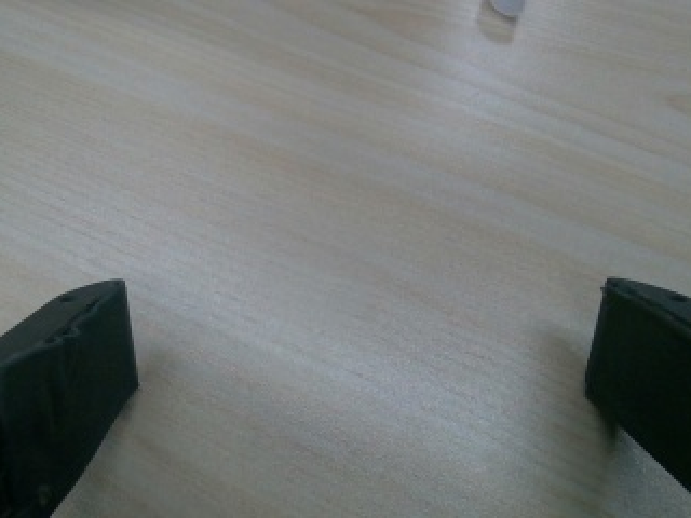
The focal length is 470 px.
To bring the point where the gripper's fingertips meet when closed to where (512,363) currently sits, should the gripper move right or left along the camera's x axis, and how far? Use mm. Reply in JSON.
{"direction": "right", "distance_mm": 34}

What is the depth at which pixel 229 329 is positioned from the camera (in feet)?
0.33

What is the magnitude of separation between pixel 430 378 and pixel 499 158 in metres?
0.06

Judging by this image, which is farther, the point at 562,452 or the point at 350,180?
the point at 350,180

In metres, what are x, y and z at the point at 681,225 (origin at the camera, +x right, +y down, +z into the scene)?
(0.081, -0.008, 0.119)

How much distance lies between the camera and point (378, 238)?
0.370 feet

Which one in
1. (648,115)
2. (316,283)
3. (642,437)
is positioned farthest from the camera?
(648,115)

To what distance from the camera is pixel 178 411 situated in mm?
92

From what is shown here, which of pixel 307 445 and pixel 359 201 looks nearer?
pixel 307 445

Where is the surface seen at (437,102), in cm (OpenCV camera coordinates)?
(2.6, -4.4, 13.4)

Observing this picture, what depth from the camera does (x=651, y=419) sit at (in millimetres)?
74

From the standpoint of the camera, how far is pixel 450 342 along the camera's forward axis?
10.2cm

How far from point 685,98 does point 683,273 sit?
0.06m

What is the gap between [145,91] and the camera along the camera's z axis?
131 mm

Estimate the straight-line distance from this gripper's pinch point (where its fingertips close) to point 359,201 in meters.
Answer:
0.02

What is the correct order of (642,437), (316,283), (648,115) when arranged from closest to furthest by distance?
(642,437), (316,283), (648,115)

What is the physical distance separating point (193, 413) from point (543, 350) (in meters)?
0.07

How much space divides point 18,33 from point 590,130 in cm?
17.3

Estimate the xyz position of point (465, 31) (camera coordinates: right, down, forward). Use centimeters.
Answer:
(3.7, -7.1, 14.9)

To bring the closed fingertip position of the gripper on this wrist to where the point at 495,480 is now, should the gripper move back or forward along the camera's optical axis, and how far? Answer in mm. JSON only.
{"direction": "back", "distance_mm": 22}

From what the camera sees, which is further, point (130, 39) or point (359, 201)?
point (130, 39)

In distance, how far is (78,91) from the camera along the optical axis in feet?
0.43

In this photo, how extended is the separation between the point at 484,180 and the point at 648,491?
7.4 centimetres

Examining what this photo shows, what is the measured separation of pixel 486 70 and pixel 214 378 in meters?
0.12

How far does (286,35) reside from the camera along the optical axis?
0.14 meters

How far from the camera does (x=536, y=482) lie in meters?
0.09

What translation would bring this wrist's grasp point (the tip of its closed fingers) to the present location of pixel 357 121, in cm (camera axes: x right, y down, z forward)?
(0.2, -4.4, 1.7)
